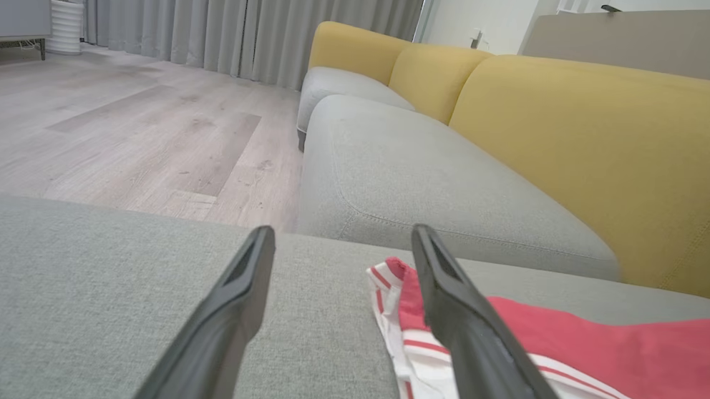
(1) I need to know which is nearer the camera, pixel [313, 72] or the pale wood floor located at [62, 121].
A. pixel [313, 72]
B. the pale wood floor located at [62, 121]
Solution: B
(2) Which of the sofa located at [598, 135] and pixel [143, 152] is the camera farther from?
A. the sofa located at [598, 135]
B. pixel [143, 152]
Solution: B
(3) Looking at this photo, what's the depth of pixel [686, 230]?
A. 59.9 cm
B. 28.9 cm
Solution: A
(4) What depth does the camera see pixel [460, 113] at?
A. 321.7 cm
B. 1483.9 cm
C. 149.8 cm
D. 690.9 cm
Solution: C
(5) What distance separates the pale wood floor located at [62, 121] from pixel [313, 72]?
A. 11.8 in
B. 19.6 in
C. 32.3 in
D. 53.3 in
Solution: D
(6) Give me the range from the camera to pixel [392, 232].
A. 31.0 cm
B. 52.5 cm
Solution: B
